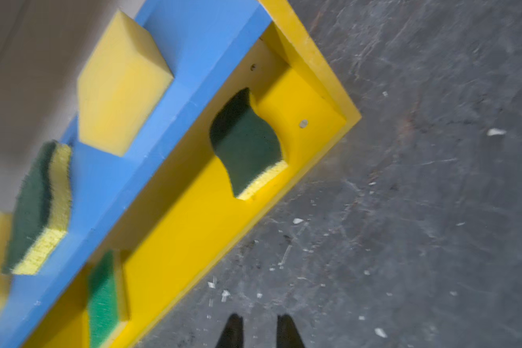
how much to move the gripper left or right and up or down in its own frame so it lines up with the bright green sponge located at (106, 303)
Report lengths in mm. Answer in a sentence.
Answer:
Shift 205 mm to the left and 224 mm down.
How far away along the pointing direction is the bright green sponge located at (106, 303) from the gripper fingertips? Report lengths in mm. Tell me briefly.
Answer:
Roughly 192 mm.
